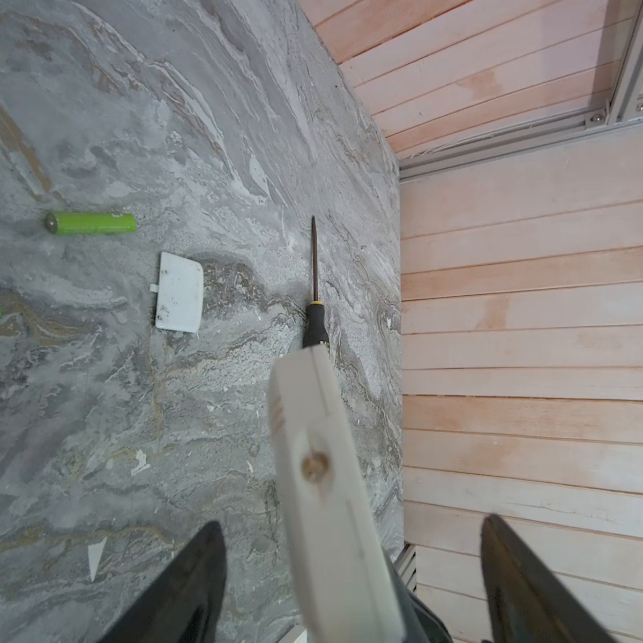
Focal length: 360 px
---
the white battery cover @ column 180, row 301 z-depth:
25.0 centimetres.
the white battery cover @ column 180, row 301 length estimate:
4.9 centimetres.
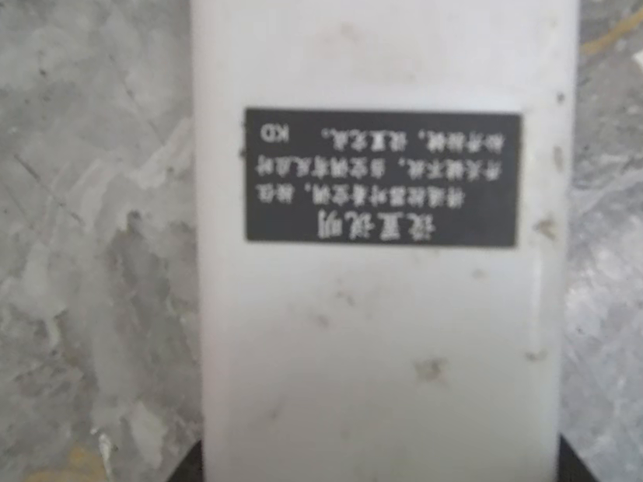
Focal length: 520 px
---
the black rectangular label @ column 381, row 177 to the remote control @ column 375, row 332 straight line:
2.0 centimetres.
